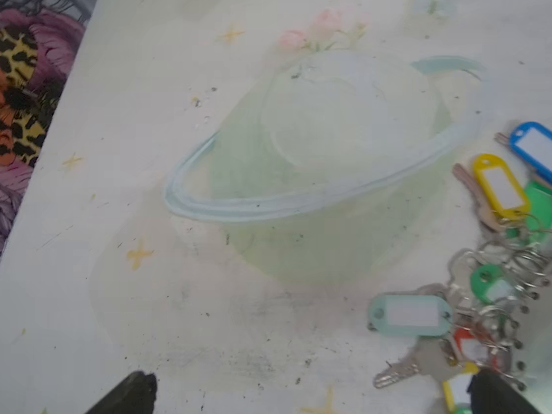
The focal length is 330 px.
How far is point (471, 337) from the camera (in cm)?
19.5
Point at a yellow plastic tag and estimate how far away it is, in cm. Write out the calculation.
Location: (506, 196)
Opposite edges: (483, 155), (519, 219)
Span in the image = √((519 − 483)² + (219 − 155)²) = 73 px
Physical span ≈ 4.7 cm
Distance = focal length × physical span / span in the image = 330 × 4.7 / 73 = 21.2 cm
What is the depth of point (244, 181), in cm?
27.2
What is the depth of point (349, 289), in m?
0.22
